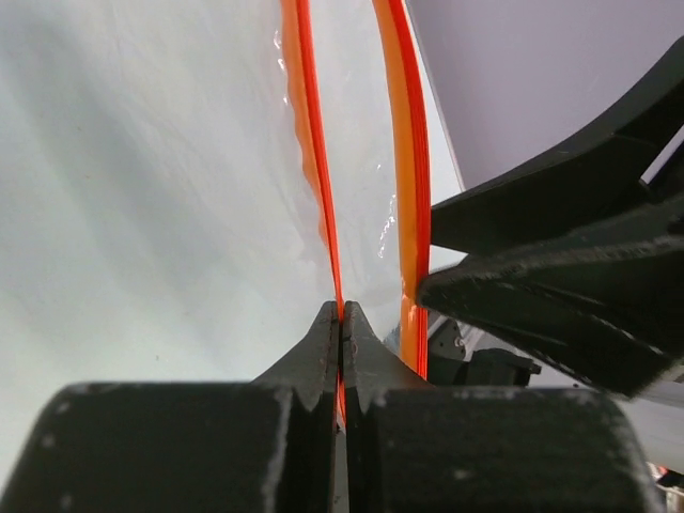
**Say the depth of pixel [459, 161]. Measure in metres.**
Depth: 0.716 metres.

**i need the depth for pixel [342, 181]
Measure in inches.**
Depth: 18.8 inches.

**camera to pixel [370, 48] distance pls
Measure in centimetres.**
Somewhere near 51.6 centimetres.

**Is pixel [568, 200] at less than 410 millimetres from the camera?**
Yep.

